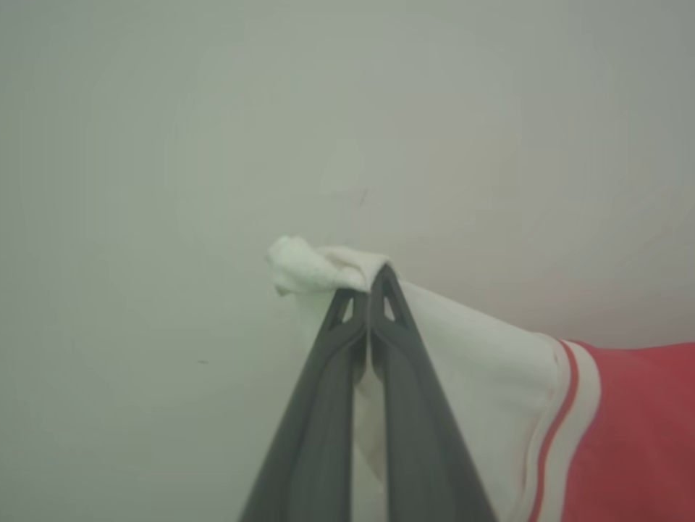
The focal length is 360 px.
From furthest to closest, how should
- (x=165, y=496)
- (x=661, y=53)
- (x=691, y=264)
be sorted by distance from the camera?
(x=165, y=496) > (x=691, y=264) > (x=661, y=53)

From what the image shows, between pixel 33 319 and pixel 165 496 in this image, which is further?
pixel 165 496

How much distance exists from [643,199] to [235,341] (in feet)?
1.079

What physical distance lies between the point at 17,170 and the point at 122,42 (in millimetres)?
114

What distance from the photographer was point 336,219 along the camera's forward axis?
0.249m

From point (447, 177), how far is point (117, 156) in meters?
0.219

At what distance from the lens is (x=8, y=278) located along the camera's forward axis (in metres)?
0.274

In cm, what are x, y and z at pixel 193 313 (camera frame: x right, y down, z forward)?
(-11.6, 3.9, 28.0)

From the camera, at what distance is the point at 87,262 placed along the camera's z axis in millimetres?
267

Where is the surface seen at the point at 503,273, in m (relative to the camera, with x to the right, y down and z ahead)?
(0.118, 0.010, 0.259)

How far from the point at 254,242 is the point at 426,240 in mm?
122

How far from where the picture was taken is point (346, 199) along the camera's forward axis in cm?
24.4

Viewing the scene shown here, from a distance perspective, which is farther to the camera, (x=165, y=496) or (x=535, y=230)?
(x=165, y=496)

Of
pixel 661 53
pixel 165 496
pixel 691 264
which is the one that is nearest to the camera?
pixel 661 53

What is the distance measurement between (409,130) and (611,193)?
0.156 m

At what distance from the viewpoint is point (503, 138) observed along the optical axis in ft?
0.741

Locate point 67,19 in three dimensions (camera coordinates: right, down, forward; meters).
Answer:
(-0.171, -0.148, 0.216)

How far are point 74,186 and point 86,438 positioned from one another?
220 mm

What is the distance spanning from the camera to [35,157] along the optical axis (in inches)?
9.49

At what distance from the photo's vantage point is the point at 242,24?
21.2 centimetres

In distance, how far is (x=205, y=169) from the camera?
240mm

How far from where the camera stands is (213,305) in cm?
27.7

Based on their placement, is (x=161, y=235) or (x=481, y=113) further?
(x=161, y=235)
